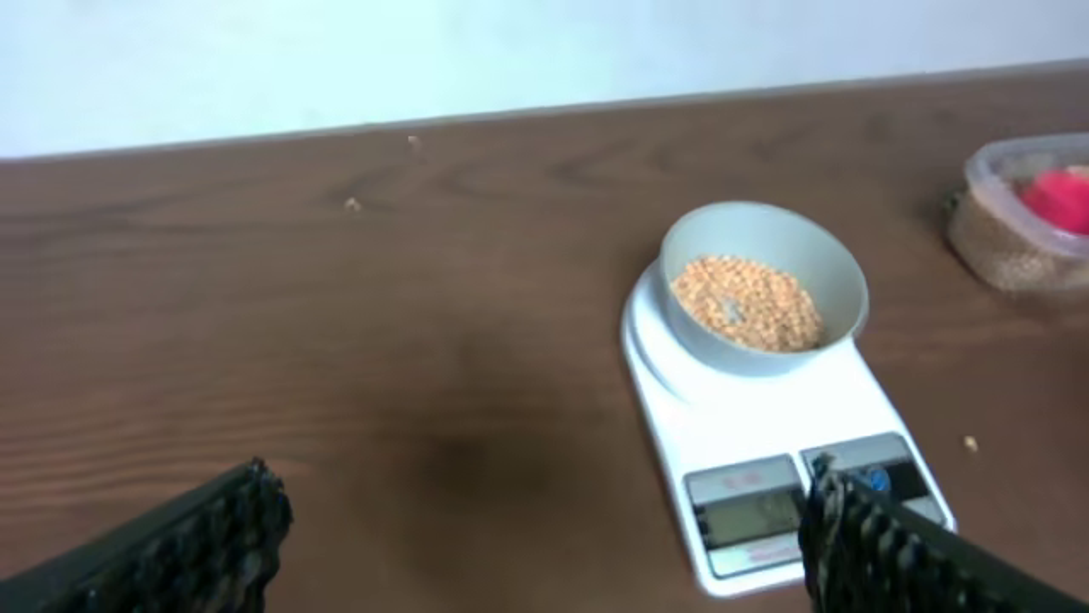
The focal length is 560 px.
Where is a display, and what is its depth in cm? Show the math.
Position in the image: (758, 516)
Edge pixels: (747, 496), (756, 539)
Apparent span = sqrt((756 - 747)**2 + (539 - 496)**2) = 44 px
Real span ~ 2.2 cm
Distance from the camera = focal length * real span / apparent span = 560 * 2.2 / 44 = 28.0 cm
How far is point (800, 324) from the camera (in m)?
0.34
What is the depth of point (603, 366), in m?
0.38
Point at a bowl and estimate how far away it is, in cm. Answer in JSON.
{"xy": [751, 230], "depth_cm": 36.6}
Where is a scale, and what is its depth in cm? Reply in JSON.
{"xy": [742, 428], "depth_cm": 32.6}
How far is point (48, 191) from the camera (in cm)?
47.0
